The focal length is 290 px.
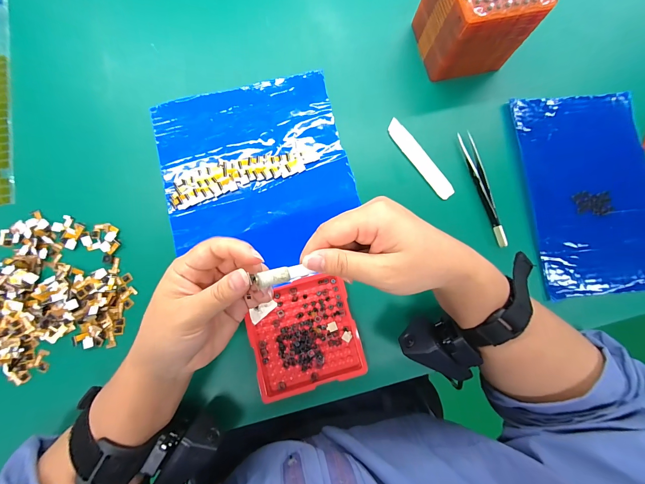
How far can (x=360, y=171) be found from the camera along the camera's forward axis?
1.009ft

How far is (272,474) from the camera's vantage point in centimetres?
23.8

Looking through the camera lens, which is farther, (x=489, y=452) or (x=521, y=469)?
(x=489, y=452)

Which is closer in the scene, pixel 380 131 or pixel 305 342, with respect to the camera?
pixel 305 342

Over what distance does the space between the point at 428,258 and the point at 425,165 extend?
0.526ft

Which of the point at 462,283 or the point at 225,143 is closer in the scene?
the point at 462,283

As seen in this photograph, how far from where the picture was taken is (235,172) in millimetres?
303

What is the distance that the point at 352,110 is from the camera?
0.321 metres

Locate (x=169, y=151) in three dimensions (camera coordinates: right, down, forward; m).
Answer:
(-0.165, -0.097, 0.308)

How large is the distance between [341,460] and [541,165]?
35.2cm

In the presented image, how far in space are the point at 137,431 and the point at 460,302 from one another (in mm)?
253

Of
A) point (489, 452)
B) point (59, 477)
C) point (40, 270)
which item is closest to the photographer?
point (59, 477)

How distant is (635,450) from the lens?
19.6 cm

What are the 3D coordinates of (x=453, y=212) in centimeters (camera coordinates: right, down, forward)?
(14.0, -3.1, 30.8)

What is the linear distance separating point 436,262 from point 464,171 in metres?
0.170

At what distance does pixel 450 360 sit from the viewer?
230 mm

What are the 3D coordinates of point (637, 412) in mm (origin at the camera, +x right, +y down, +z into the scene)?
(231, 125, 210)

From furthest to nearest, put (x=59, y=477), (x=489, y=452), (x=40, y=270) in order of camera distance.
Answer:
(x=40, y=270)
(x=489, y=452)
(x=59, y=477)

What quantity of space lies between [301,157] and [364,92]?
4.19 inches

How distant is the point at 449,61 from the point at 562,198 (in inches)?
7.56

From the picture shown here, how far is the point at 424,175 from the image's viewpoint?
12.28 inches

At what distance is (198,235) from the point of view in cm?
29.4

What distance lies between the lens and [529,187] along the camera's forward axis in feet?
1.006
